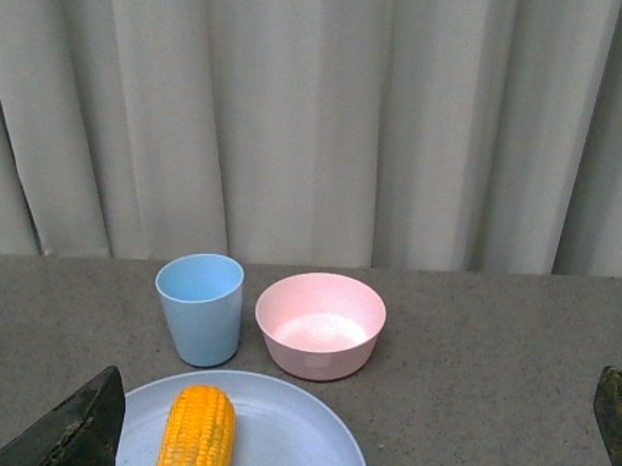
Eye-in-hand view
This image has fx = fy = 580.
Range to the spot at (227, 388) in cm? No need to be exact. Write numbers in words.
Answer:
forty-eight centimetres
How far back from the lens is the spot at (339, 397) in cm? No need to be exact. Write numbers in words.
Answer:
fifty centimetres
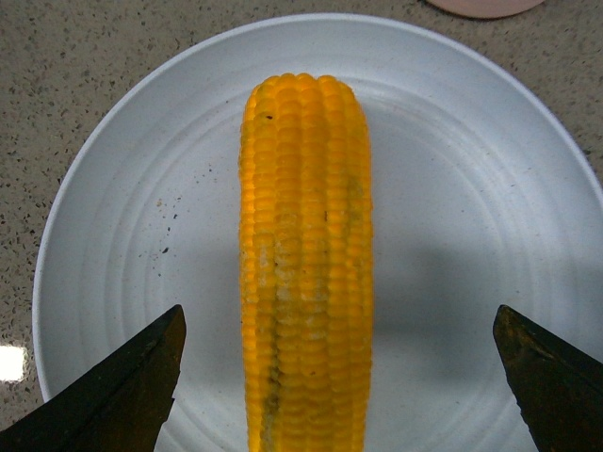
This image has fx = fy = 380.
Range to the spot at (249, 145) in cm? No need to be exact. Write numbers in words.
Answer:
thirteen centimetres
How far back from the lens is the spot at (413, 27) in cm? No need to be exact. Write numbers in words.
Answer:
fifteen centimetres
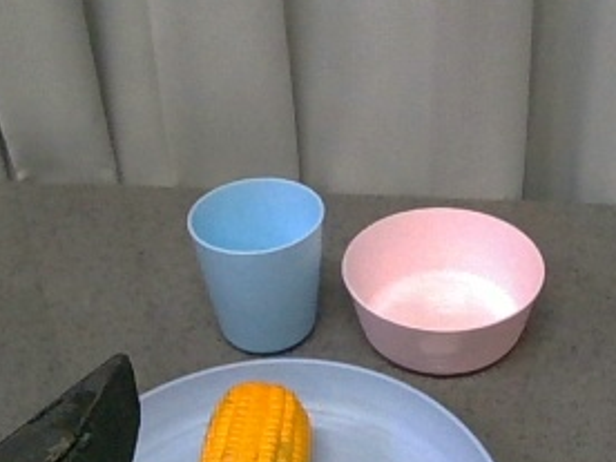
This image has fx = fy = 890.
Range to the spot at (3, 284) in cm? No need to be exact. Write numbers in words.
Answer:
sixty-two centimetres
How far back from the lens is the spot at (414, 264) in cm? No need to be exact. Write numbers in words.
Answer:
fifty-eight centimetres
